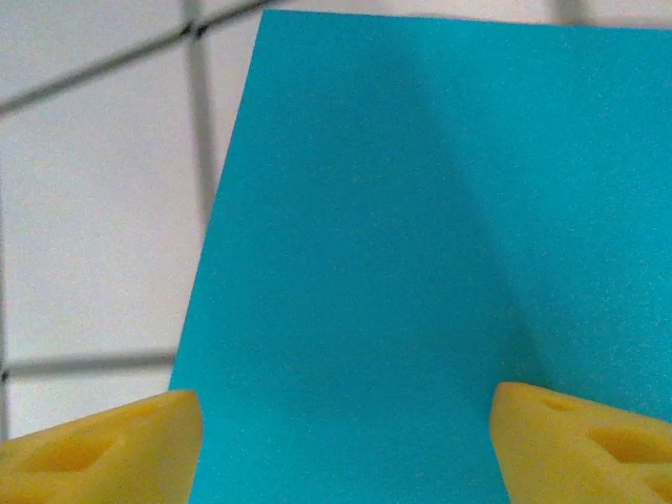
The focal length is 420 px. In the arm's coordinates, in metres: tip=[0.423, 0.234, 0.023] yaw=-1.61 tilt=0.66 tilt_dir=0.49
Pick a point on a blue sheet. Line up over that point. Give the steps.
Blue sheet: pixel (420, 232)
Spot straight below the gripper: (361, 397)
Gap right in the image ≈ 0.015 m
Gap up in the image ≈ 0.041 m
Image right, in the arm's axes = (cos(yaw), sin(yaw)) = (cos(-1.61), sin(-1.61)) = (-0.039, -0.999)
Image up, in the arm's axes = (-sin(yaw), cos(yaw)) = (0.999, -0.039)
Move = gap right * image right + gap up * image up = 0.015 * (-0.039, -0.999) + 0.041 * (0.999, -0.039) = (0.040, -0.017) m
New position = tip + move = (0.423, 0.234) + (0.040, -0.017) = (0.463, 0.217) m
Distance to move = sqrt(0.040^2 + (-0.017)^2) = 0.043 m
Lined up before moving (within 0.02 m)? 0.043 >= 0.02, so no
